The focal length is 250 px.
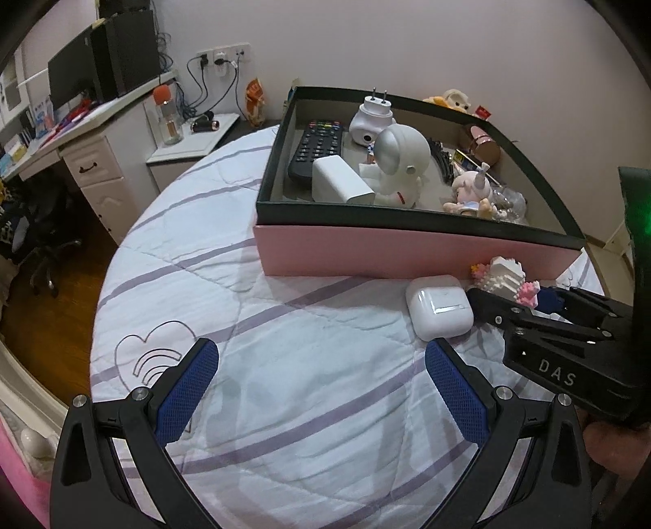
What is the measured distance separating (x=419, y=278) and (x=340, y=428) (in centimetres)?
10.3

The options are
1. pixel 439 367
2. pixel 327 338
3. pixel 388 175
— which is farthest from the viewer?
pixel 388 175

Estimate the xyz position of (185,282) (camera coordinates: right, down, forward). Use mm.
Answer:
(-90, 10, 151)

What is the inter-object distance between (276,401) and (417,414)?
7.7 centimetres

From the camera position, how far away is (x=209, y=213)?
0.620 feet

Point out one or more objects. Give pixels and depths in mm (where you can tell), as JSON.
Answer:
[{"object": "white earbud case", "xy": [440, 311], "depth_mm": 134}, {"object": "monitor", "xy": [81, 81]}, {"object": "low white side table", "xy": [195, 138], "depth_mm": 815}]

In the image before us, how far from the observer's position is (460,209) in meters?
0.175

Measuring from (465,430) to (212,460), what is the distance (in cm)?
11.8

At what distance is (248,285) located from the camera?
155 mm

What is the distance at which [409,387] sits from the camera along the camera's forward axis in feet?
0.404

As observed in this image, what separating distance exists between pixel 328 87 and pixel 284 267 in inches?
9.46

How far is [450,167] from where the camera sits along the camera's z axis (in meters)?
0.232

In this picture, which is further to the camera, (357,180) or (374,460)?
(357,180)

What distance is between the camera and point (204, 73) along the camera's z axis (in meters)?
0.771

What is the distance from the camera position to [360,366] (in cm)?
12.9

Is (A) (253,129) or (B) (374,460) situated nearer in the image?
(B) (374,460)

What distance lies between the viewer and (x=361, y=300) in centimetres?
15.4

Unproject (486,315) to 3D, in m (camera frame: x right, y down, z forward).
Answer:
(0.105, 0.030, 0.131)
